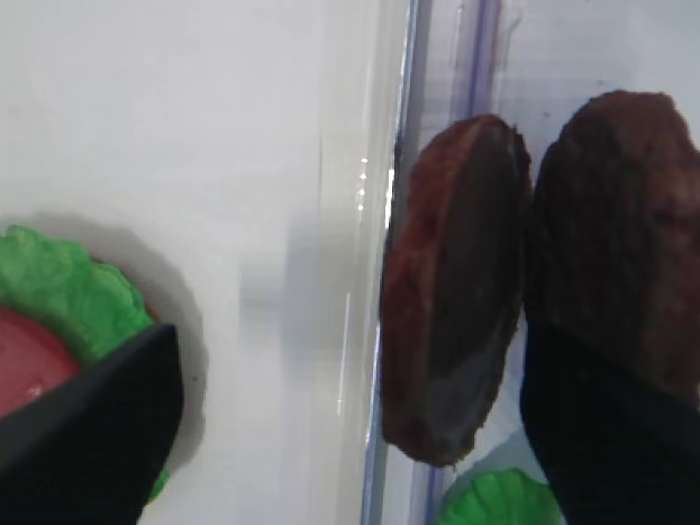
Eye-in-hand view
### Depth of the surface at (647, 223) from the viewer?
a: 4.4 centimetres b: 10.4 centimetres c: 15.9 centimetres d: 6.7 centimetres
b

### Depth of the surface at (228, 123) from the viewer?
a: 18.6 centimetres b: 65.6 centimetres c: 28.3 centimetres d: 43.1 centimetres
a

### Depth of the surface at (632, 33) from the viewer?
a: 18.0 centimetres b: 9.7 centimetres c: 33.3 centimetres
a

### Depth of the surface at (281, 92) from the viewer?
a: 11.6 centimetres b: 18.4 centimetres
b

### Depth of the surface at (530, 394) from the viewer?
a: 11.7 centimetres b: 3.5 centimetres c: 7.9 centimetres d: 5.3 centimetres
a

